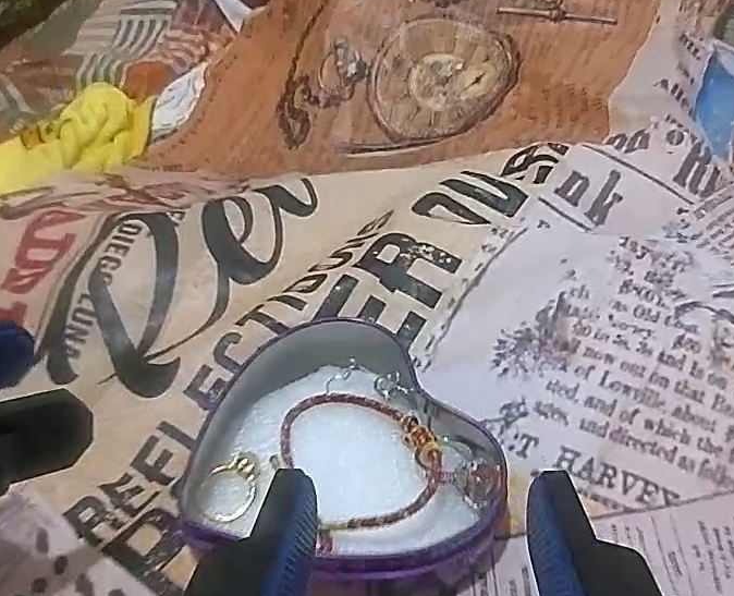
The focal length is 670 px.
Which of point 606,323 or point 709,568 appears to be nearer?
point 709,568

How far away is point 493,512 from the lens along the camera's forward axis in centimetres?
18.9

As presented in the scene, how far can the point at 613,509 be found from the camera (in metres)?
0.212

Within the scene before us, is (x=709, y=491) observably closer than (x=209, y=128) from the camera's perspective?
Yes

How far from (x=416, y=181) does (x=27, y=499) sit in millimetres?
246

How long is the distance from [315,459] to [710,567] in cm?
13.8

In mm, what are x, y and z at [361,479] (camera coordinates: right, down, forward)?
(-2, 57, 206)

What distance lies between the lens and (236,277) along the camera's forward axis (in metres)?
0.333

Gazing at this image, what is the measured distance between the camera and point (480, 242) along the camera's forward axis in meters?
0.298

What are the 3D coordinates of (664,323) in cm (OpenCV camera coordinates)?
(12.6, 1.0, 26.6)

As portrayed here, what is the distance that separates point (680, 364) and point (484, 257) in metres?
0.097

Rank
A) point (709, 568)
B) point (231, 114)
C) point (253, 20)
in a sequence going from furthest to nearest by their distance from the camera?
1. point (253, 20)
2. point (231, 114)
3. point (709, 568)

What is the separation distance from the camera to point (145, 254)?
1.076 feet

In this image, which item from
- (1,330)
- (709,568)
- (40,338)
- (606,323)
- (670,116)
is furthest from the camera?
(670,116)

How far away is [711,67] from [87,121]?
0.578 m

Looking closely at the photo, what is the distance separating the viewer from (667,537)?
0.661 feet

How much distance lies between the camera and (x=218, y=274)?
1.085ft

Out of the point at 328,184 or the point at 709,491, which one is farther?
the point at 328,184

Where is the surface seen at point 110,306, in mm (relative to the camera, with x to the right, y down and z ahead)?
(-126, 3, 314)

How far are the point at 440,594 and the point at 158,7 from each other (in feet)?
3.346

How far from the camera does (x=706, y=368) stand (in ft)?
0.809

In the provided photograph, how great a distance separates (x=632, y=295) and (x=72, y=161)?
49.3cm

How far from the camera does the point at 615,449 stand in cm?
22.9
